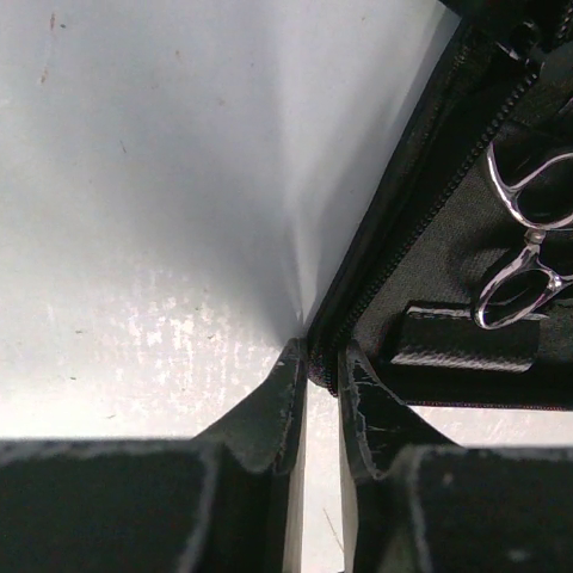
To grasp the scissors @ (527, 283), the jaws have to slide right.
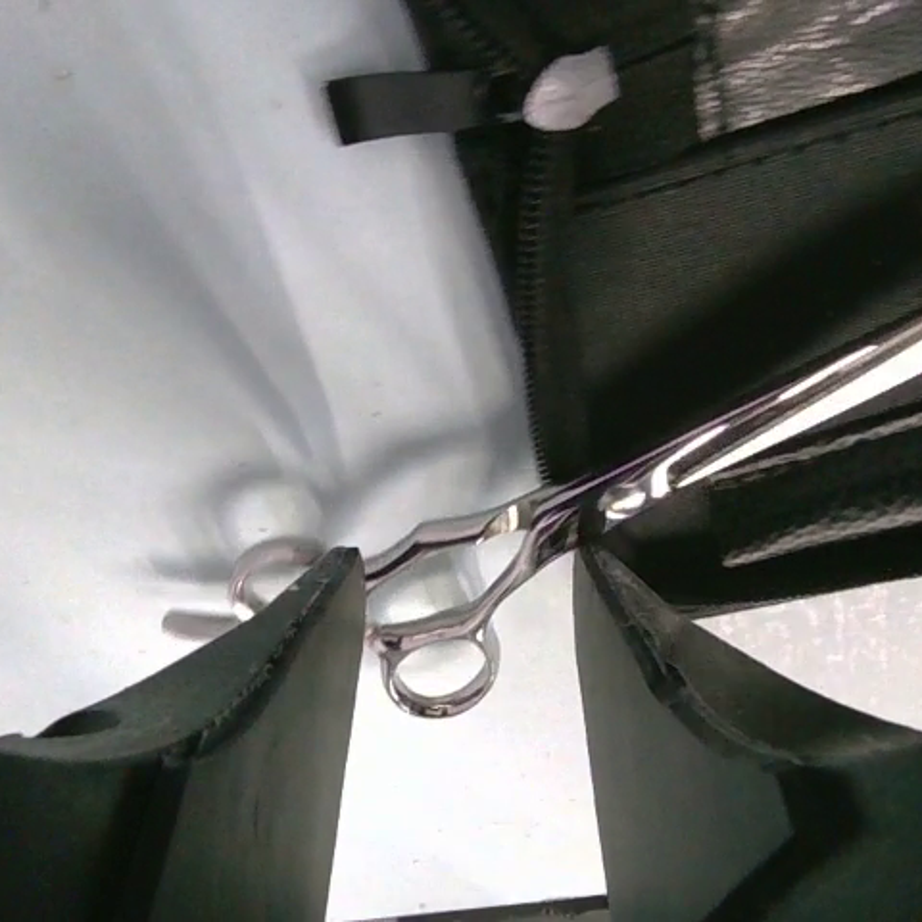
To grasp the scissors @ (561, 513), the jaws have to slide right.
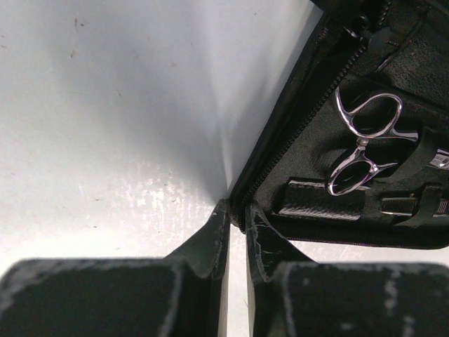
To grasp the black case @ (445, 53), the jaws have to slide right.
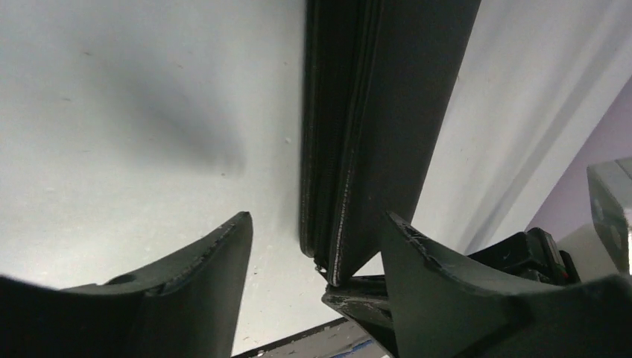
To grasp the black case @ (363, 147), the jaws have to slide right.
